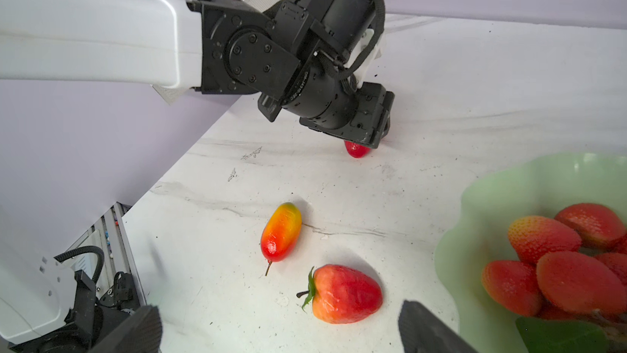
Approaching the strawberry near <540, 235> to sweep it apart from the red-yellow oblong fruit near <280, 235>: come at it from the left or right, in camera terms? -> left
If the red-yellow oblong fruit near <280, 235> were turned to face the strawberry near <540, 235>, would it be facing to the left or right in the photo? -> right
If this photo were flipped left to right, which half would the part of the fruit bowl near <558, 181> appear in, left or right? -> left
